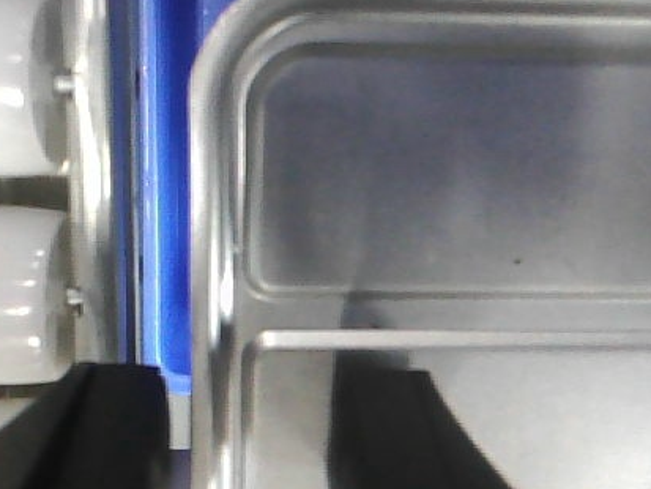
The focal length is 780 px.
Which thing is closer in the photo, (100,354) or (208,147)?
(208,147)

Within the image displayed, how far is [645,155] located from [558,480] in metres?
0.059

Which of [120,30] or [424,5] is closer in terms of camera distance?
[424,5]

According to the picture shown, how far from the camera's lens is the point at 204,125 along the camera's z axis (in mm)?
106

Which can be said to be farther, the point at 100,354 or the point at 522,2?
the point at 100,354

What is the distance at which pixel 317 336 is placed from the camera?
0.392 ft

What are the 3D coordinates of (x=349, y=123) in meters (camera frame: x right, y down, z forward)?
(0.003, -0.018, 0.114)

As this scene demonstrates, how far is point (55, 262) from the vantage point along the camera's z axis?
12.6cm

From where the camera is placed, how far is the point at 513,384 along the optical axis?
0.444 ft

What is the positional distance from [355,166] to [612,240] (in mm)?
43

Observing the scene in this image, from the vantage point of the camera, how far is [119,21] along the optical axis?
0.432 feet

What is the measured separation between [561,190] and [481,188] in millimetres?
12

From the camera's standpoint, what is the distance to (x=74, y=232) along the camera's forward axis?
0.426ft

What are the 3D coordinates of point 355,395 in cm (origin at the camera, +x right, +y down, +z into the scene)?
(0.4, 2.0, 10.6)

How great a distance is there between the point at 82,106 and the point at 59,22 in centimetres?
1.4

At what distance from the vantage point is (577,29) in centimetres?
11.1

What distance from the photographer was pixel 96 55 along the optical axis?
0.406ft

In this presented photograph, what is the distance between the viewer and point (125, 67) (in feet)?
0.445

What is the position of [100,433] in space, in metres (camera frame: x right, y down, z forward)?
(-0.028, 0.024, 0.095)

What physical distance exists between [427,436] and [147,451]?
0.035 metres

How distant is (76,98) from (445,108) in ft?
0.192
